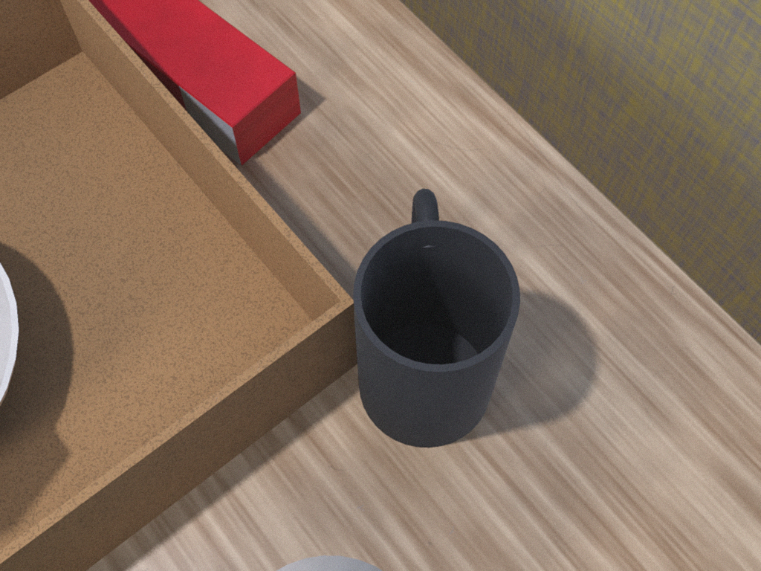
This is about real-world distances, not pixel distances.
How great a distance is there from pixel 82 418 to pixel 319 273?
0.478 ft

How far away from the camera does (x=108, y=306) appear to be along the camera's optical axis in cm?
48.3

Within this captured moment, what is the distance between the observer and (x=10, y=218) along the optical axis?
19.89 inches

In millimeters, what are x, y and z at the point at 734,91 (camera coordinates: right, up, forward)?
(233, 128, 617)

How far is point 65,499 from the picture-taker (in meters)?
0.440

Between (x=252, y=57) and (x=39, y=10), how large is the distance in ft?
0.392

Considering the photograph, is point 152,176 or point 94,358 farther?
point 152,176

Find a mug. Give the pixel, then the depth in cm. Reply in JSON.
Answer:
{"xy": [432, 320], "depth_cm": 47.2}

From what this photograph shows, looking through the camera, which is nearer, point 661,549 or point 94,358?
point 661,549

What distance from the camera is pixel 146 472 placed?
1.277 feet

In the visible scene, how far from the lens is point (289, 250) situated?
0.427 meters

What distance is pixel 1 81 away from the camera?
1.736 ft

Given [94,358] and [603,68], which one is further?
[603,68]

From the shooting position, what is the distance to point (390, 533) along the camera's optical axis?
1.433 ft

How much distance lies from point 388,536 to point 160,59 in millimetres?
278

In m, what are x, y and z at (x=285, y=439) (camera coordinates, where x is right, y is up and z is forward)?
(-0.047, -0.075, 0.456)

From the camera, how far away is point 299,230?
1.658ft

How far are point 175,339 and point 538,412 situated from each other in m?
0.186
